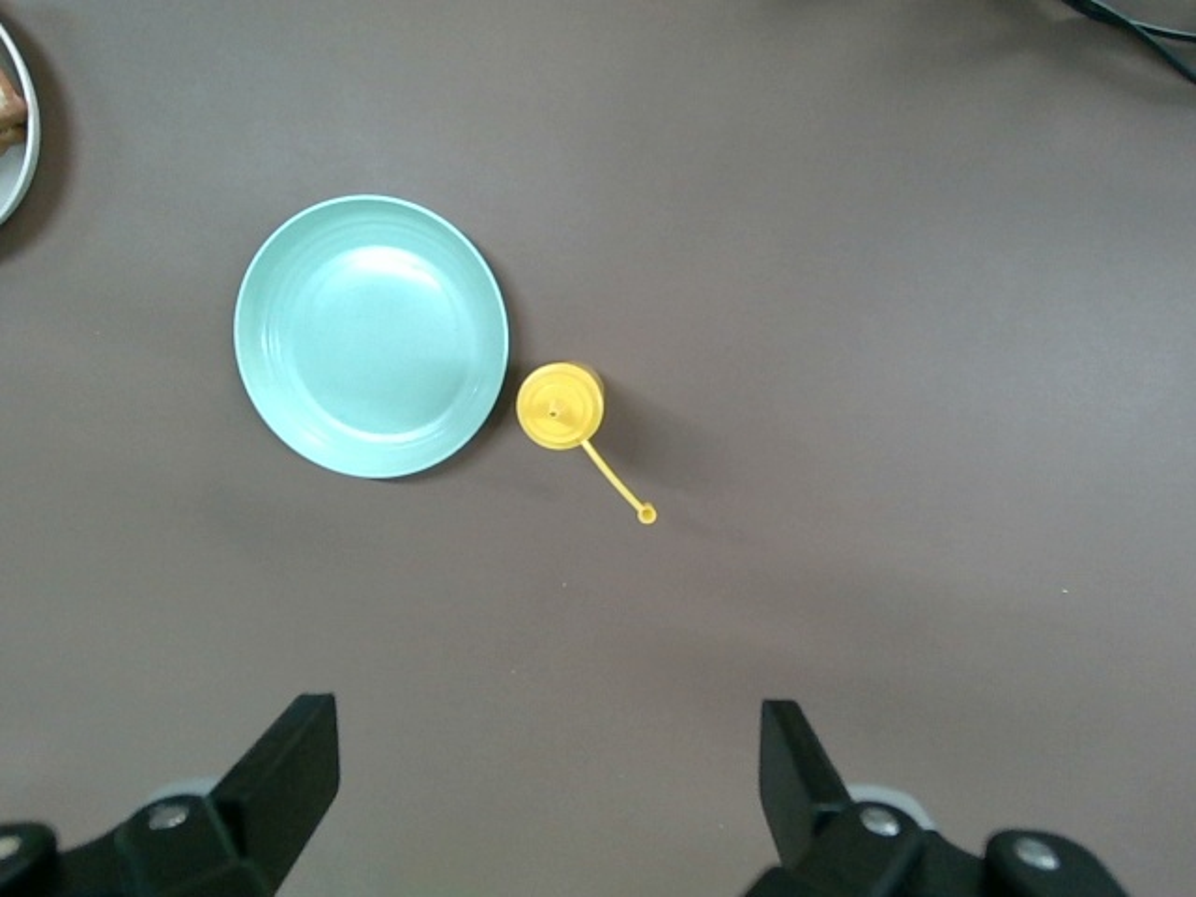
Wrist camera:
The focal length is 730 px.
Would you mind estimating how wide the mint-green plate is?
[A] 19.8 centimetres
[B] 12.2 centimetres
[A] 19.8 centimetres
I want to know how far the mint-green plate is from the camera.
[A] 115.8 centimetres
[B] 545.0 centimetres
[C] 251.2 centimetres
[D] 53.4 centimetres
[D] 53.4 centimetres
